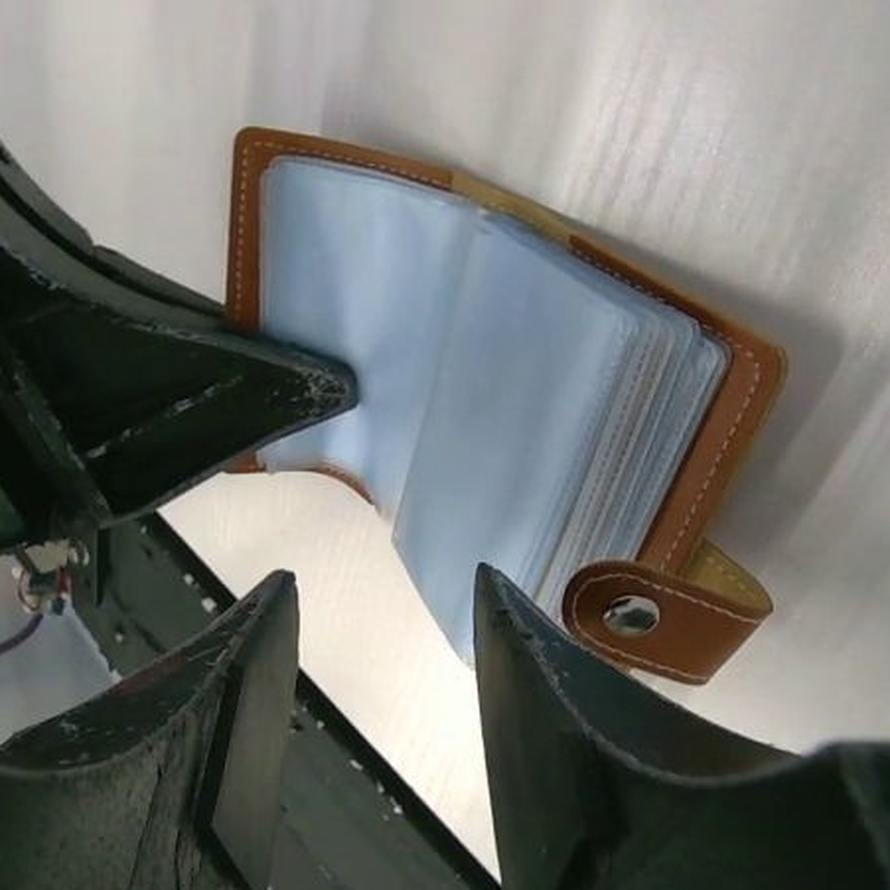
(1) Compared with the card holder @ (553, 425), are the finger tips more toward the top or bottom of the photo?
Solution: The finger tips are nearer the bottom of the photo than the card holder @ (553, 425).
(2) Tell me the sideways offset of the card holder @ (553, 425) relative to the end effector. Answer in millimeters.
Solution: About 34 millimeters right, I think.
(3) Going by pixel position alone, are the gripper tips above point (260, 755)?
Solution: Yes.
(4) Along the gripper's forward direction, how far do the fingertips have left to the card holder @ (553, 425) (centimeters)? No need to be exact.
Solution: 3 centimeters.
